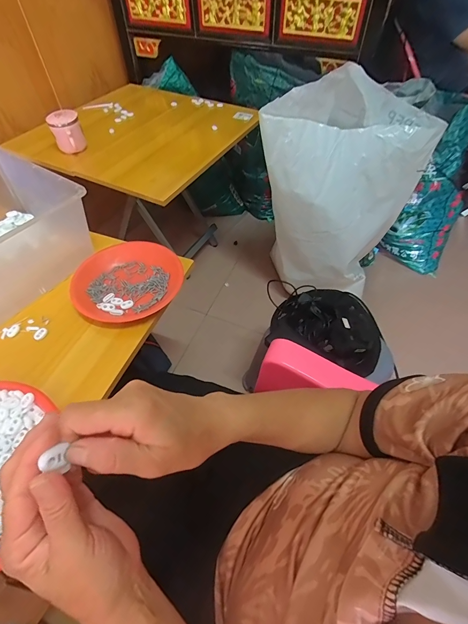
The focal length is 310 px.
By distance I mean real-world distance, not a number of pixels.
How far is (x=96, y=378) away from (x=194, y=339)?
60.2 cm

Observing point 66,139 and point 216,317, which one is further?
point 216,317

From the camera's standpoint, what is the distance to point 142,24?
1047 mm

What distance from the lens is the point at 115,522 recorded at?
0.820ft

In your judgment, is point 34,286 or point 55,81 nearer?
point 34,286

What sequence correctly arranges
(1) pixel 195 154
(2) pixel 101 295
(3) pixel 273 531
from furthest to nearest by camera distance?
(1) pixel 195 154
(2) pixel 101 295
(3) pixel 273 531

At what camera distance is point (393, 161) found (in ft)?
2.55

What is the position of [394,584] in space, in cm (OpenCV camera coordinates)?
(9.4, 16.1, 18.4)

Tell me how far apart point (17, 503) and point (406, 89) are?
1.16 meters

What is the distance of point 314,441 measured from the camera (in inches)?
13.98

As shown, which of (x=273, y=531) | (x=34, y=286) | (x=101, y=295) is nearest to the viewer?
(x=273, y=531)

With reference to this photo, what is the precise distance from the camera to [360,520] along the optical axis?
0.25 meters

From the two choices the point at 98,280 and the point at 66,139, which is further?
the point at 66,139

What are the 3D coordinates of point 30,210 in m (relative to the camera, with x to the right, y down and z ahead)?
(-0.448, -0.225, 0.689)

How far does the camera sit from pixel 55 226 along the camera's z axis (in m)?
0.66

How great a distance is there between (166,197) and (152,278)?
268 mm

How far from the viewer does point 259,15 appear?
3.059 feet

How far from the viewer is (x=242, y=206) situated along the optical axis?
1.45m

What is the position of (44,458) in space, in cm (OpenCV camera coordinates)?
(-12.0, 9.4, 19.9)

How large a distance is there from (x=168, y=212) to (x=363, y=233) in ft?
2.31

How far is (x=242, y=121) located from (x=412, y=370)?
5.973 feet

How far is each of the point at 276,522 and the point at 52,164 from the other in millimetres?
967

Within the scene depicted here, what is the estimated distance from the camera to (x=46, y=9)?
87.9 centimetres
